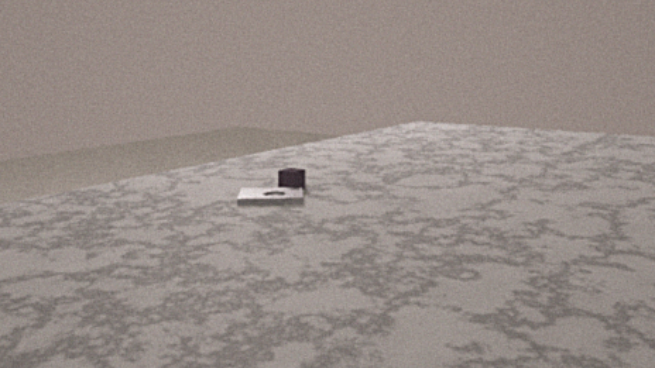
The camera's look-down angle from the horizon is 12 degrees.
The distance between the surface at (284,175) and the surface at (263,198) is 0.089 m.
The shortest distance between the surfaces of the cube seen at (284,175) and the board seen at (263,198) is 0.011 m.
